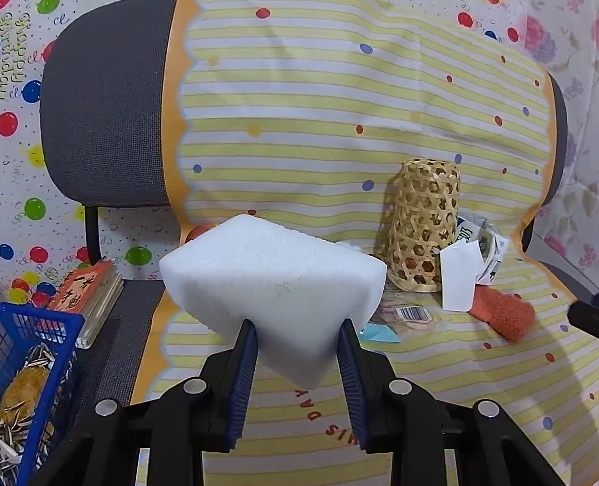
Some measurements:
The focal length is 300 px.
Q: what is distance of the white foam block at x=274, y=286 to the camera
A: The white foam block at x=274, y=286 sits about 123mm away.
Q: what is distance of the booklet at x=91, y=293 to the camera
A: The booklet at x=91, y=293 sits about 239mm away.
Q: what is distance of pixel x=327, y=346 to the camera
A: Pixel x=327, y=346 sits about 110mm away.
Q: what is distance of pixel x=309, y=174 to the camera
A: Pixel x=309, y=174 sits about 316mm away.
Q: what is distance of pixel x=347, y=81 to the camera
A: Pixel x=347, y=81 sits about 279mm away.
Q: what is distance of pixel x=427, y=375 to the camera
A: Pixel x=427, y=375 sits about 218mm away.
